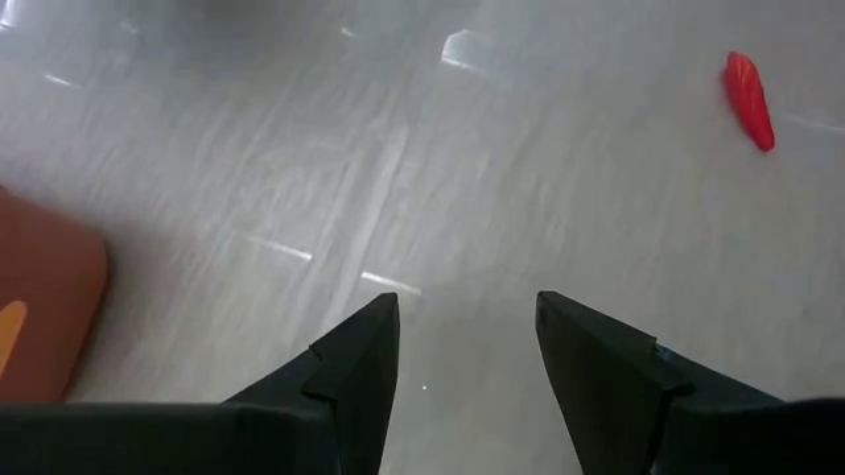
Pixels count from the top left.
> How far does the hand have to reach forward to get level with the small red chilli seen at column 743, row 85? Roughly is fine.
156 mm
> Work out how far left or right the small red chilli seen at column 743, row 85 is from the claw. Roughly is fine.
Right 167 mm
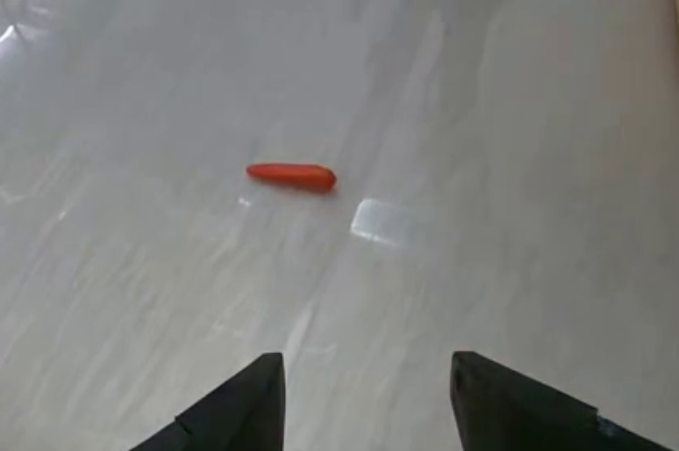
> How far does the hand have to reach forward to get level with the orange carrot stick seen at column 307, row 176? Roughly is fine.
222 mm
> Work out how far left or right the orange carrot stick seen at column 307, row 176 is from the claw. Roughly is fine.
Left 17 mm
